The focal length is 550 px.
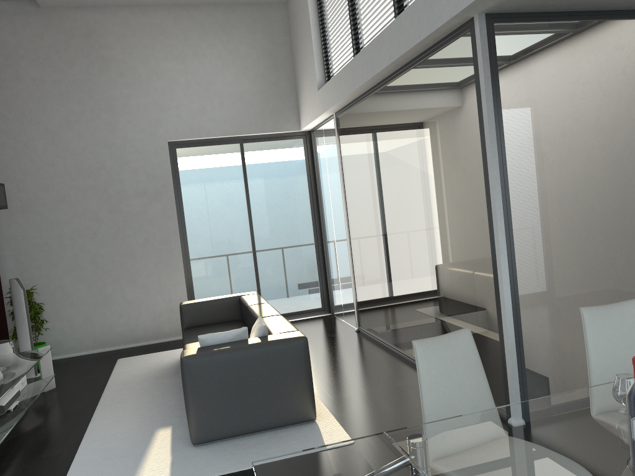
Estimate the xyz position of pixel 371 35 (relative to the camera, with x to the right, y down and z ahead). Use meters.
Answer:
(0.52, -1.95, 5.30)

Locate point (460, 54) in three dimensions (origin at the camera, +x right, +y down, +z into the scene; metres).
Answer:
(0.98, -1.26, 3.77)

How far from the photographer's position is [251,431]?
13.0 feet

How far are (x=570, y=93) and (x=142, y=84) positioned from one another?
5.53 metres

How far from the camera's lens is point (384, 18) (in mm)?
4799

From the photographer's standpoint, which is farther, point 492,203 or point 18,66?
point 18,66

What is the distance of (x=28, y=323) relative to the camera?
624cm

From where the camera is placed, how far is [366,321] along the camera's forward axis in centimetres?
649

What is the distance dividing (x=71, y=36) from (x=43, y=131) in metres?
1.28

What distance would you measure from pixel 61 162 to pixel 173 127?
1.50 m

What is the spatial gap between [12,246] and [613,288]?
22.1ft

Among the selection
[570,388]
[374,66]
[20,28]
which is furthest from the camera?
[20,28]

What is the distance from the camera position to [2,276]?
22.9 ft

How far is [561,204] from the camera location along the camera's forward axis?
12.1ft

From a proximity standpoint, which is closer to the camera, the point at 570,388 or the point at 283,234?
the point at 570,388

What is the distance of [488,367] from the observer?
3908 mm

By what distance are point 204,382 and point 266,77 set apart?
507 centimetres

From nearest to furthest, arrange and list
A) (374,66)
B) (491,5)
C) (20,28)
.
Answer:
(491,5)
(374,66)
(20,28)

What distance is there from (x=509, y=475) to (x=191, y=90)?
269 inches

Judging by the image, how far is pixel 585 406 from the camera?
2067 millimetres

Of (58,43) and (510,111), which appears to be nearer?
(510,111)

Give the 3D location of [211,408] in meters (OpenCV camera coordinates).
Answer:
(-0.74, 1.20, 3.86)

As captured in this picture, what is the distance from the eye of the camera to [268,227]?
792 centimetres
